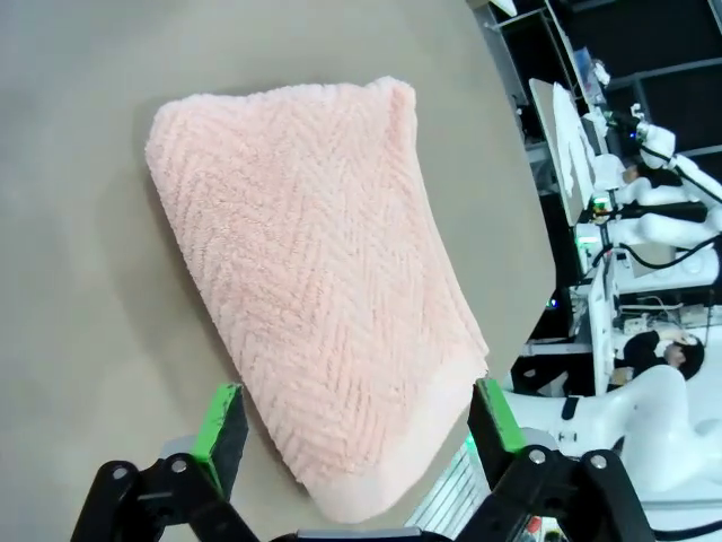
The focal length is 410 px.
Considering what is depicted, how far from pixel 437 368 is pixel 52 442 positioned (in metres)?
0.245

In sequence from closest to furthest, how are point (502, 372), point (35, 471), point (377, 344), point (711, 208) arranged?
point (35, 471) < point (377, 344) < point (502, 372) < point (711, 208)

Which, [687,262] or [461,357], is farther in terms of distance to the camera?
[687,262]

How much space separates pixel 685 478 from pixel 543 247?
500mm

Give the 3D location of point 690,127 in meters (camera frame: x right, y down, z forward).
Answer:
(3.260, -1.484, 2.882)

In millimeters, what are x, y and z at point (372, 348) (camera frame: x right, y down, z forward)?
(8, 41, 238)

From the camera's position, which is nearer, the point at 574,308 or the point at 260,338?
the point at 260,338

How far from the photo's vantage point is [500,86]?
2.243 ft

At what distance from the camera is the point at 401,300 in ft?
0.865

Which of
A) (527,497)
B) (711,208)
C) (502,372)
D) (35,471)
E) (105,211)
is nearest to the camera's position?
(527,497)

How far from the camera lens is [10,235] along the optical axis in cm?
14.2

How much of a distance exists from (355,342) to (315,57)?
244 millimetres

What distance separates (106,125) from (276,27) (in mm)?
173

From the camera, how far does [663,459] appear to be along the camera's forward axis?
0.479 m

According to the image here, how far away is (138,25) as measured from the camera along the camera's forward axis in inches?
7.75

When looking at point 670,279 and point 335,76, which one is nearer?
point 335,76

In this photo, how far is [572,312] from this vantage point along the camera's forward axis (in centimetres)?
168.4

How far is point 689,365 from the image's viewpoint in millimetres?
1679

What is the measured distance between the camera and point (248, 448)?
0.227 meters

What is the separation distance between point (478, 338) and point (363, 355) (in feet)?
0.447

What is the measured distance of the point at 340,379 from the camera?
21.7 centimetres

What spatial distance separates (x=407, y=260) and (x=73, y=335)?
210mm

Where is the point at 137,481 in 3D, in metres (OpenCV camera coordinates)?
(-0.058, 0.053, 0.086)
